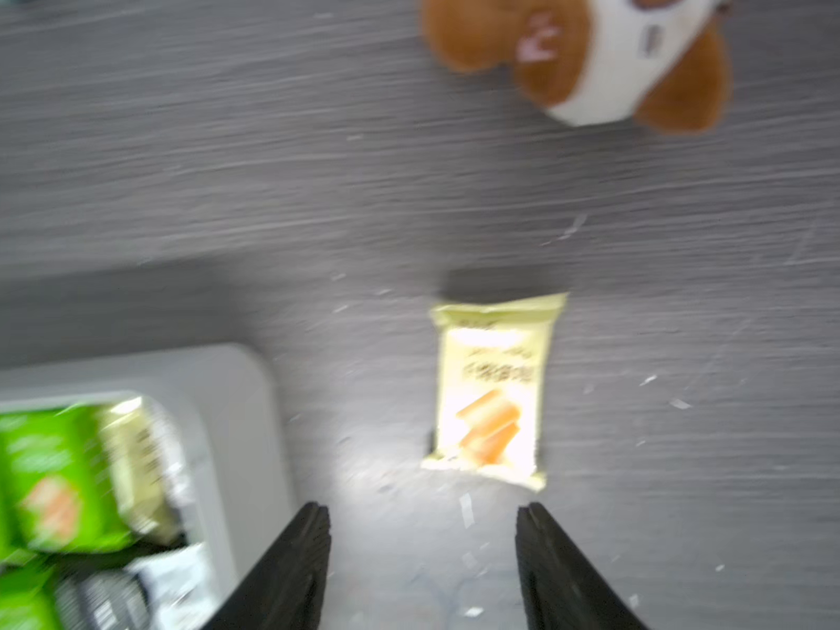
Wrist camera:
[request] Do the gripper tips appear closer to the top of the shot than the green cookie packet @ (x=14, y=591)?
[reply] Yes.
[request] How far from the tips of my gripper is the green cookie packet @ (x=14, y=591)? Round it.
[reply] 24 cm.
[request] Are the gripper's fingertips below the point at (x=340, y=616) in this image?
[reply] No.
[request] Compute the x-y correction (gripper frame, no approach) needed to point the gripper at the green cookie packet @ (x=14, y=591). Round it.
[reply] Left 21 cm; down 11 cm.
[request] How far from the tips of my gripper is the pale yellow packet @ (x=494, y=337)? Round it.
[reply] 7 cm.
